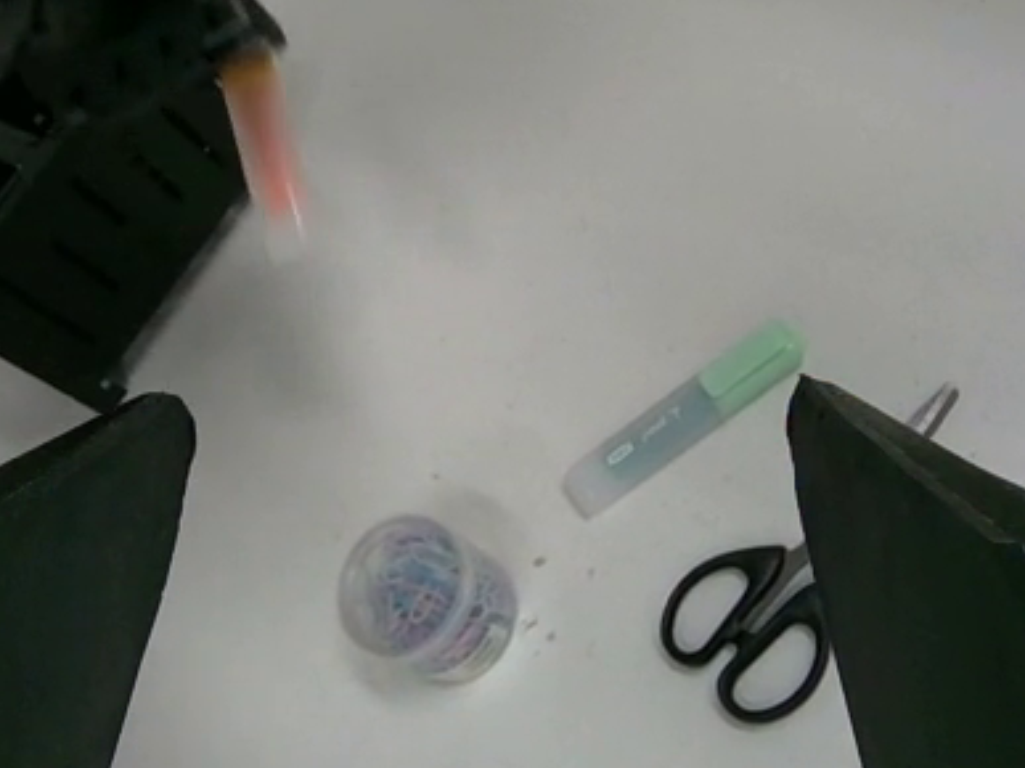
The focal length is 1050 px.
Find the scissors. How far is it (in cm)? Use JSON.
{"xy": [780, 597], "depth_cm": 40.8}
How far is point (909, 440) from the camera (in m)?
0.116
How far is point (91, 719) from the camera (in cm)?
11.4
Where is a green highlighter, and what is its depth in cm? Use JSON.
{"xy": [668, 427], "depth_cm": 45.3}
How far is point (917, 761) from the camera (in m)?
0.101
